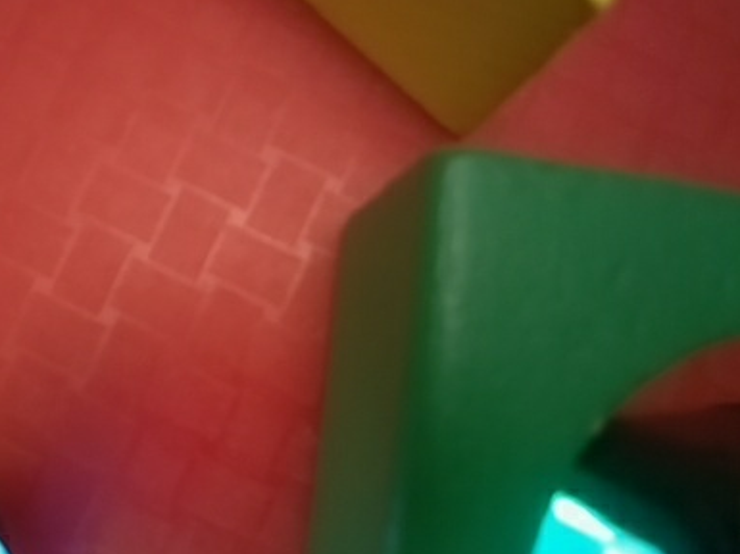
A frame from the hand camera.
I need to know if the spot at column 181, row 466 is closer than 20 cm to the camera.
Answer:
Yes
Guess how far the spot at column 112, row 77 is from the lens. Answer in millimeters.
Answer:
77 mm
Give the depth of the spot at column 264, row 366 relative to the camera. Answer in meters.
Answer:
0.079 m
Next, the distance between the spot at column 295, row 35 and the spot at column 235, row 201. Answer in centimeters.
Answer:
2.3 cm
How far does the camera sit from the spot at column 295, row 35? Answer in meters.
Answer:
0.083 m
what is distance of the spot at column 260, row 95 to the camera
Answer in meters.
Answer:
0.081 m
